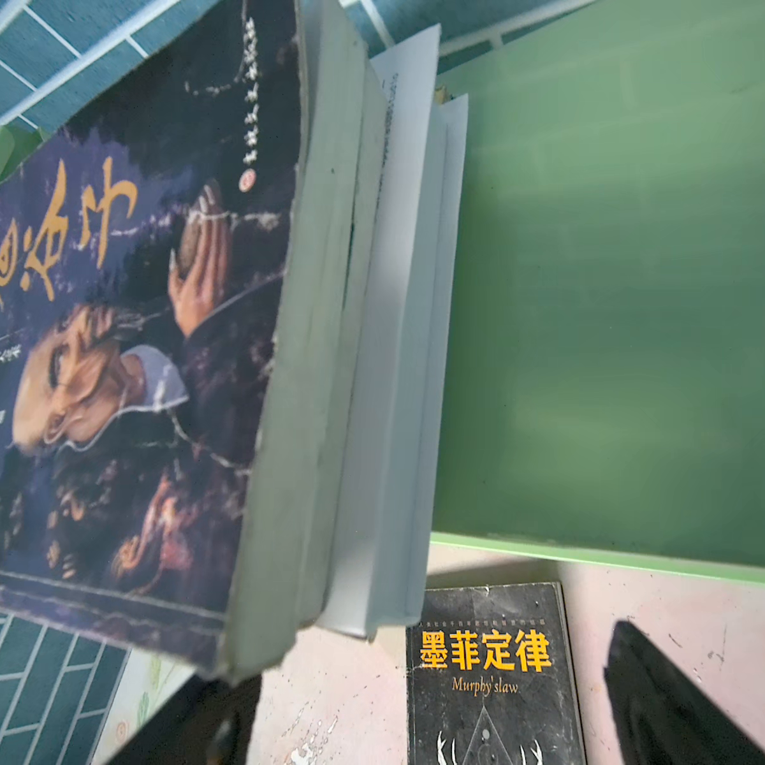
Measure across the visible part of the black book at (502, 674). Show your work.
Actual size: about 14.3 cm
Opposite edges: (408, 676), (572, 673)
Apparent size = sqrt((572 - 408)^2 + (676 - 673)^2) = 164 px
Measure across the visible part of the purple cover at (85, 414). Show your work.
Actual size: about 15.6 cm
Opposite edges: (42, 621), (164, 48)
Apparent size = sqrt((164 - 42)^2 + (621 - 48)^2) = 586 px
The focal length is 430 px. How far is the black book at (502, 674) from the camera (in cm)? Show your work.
Distance = focal length * actual size / apparent size = 430 * 14.3 / 164 = 37.5 cm
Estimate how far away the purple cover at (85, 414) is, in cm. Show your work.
Distance = focal length * actual size / apparent size = 430 * 15.6 / 586 = 11.4 cm
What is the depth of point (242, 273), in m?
0.096
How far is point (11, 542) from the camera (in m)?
0.123
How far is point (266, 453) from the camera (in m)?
0.081
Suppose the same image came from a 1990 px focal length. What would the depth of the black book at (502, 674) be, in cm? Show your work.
Distance = focal length * actual size / apparent size = 1990 * 14.3 / 164 = 173.5 cm
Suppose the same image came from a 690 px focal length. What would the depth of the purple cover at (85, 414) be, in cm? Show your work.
Distance = focal length * actual size / apparent size = 690 * 15.6 / 586 = 18.4 cm
